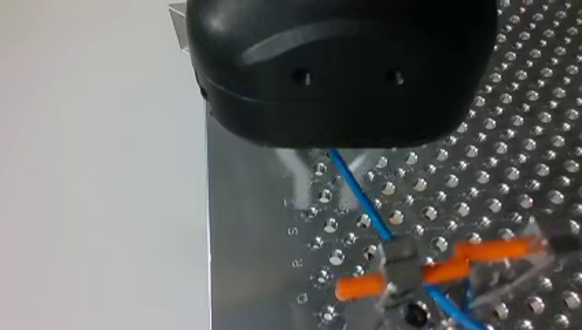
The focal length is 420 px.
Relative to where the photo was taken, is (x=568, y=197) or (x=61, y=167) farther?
(x=61, y=167)

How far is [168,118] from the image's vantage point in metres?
0.318

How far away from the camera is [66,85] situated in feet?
1.123

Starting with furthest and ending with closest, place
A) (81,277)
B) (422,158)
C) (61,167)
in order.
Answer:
(61,167), (422,158), (81,277)

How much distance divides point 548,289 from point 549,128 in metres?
0.114

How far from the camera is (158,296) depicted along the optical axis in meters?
0.238

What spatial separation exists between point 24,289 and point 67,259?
28 millimetres

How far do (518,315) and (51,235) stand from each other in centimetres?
27.7

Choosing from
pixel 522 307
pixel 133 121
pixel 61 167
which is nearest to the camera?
pixel 522 307

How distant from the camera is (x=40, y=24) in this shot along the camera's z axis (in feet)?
1.274

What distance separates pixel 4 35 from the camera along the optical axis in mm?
380

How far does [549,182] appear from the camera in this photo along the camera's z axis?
0.262 metres

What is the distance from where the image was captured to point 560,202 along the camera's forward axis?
0.255 m

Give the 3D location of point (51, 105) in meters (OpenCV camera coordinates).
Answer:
(-0.192, -0.057, 0.330)

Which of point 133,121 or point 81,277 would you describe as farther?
point 133,121

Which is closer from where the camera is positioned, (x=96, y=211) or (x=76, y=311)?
(x=76, y=311)

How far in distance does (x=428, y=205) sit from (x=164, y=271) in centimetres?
16.3

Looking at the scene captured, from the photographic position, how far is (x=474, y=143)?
277mm

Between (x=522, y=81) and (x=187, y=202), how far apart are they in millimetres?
253

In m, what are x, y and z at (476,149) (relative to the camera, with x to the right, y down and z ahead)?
(0.119, -0.019, 0.275)

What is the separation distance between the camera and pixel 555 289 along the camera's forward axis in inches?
8.98

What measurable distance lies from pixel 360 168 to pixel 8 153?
0.826 ft

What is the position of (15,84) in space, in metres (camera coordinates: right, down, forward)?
(-0.230, -0.077, 0.343)
